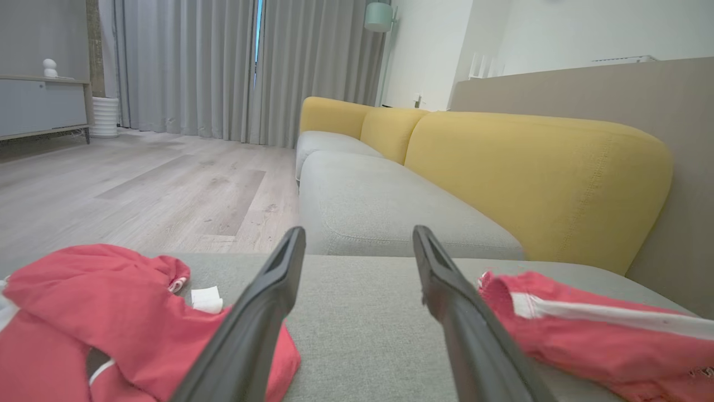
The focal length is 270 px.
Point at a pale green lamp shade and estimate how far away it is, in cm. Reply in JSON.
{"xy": [379, 16], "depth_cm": 270.2}
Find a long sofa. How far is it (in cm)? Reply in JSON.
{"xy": [379, 207], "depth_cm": 70.5}
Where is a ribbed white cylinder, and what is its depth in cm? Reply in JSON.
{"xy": [104, 115], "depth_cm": 230.7}
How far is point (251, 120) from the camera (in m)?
3.281
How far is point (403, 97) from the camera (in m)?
2.583
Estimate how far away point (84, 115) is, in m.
2.021
